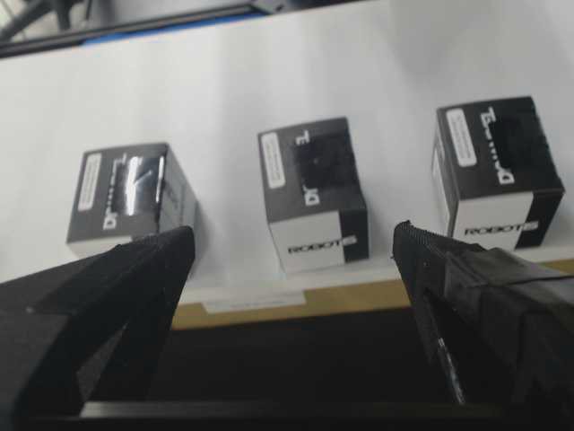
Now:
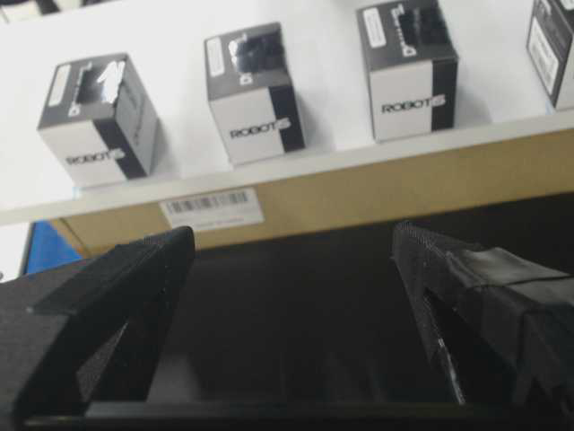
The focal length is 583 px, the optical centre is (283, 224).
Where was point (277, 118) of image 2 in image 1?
[343, 236]
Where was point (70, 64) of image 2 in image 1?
[101, 152]
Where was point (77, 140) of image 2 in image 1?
hidden
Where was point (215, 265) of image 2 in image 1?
[250, 344]
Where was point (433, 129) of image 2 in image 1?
[517, 247]
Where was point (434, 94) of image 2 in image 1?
[527, 221]
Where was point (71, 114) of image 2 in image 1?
[106, 226]
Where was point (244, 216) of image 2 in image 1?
[285, 300]
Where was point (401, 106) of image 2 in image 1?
[487, 230]
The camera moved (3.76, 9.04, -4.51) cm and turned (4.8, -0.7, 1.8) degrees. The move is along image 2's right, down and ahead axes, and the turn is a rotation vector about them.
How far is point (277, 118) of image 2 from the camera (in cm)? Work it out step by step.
Same point in image 1: (343, 236)
Lens distortion: small
With the camera's turn undone = (343, 236) rotated by (-4.8, 0.7, -1.8) degrees = (352, 283)
Parallax in y = 283 − 118 = 165 px
Pixels from centre = 283 − 224 = 59 px
Depth = (focal length × move down − pixels from centre × move ahead) ÷ parallax = (583 × 9.04 − 59 × (-4.51)) ÷ 165 = (5270.32 − (-266.09)) ÷ 165 = 5536.41 ÷ 165 = 33.6 cm
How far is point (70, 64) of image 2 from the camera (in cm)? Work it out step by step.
Same point in image 1: (101, 152)
Lens distortion: small
With the camera's turn undone = (101, 152) rotated by (-4.8, 0.7, -1.8) degrees = (109, 207)
Parallax in y = 207 − 64 = 143 px
Pixels from centre = 207 − 224 = -17 px
Depth = (focal length × move down − pixels from centre × move ahead) ÷ parallax = (583 × 9.04 − (-17) × (-4.51)) ÷ 143 = (5270.32 − 76.67) ÷ 143 = 5193.65 ÷ 143 = 36.3 cm
